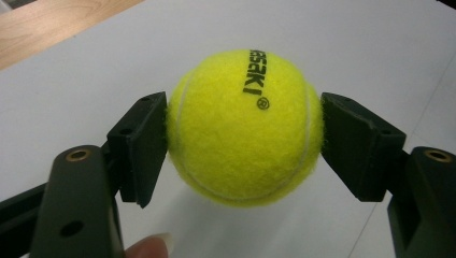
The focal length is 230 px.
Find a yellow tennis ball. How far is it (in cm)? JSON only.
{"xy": [244, 120], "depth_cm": 8.6}
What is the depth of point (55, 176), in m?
0.07
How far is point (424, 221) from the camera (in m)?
0.06
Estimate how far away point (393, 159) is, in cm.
7.8
